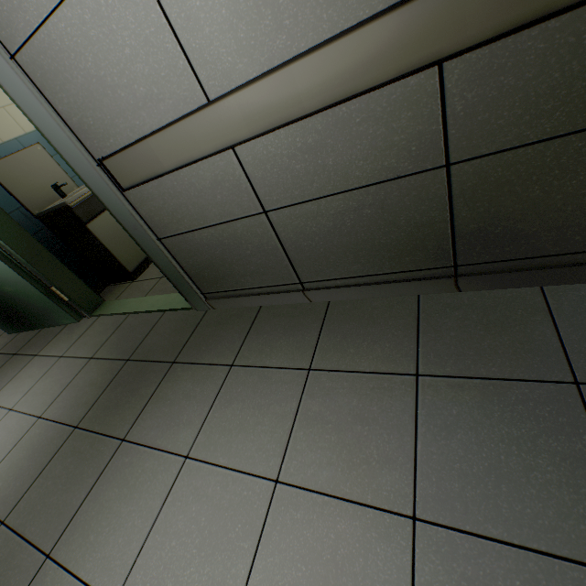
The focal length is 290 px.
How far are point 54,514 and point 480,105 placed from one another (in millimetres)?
2505

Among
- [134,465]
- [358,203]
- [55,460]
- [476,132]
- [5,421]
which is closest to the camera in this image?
[476,132]

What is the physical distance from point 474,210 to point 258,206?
0.95m

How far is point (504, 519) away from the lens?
0.83 metres

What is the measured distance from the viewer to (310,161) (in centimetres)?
122

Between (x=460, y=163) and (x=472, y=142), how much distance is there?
75 millimetres

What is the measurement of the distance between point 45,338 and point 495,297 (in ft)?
13.2

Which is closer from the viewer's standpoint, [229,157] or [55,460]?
[229,157]

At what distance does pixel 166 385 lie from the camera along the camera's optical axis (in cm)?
181

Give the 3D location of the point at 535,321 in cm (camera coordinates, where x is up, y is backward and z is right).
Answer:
(-12, -119, 99)

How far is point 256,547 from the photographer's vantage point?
1.01m

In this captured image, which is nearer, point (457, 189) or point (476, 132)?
point (476, 132)

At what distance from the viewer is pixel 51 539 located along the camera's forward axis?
4.43 feet

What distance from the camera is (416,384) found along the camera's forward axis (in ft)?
3.95

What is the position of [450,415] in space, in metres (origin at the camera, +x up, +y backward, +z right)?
(-0.45, -1.07, 0.57)

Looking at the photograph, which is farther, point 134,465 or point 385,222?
point 134,465

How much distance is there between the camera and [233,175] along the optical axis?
1379mm

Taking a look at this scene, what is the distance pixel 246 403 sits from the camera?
1472 mm

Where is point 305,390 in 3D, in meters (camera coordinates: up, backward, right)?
(-0.46, -1.39, 0.06)

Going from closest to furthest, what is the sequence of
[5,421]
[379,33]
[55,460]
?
[379,33] → [55,460] → [5,421]

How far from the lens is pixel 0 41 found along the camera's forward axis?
4.11 feet

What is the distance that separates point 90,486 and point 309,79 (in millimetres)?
2073

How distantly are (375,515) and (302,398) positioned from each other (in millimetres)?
524
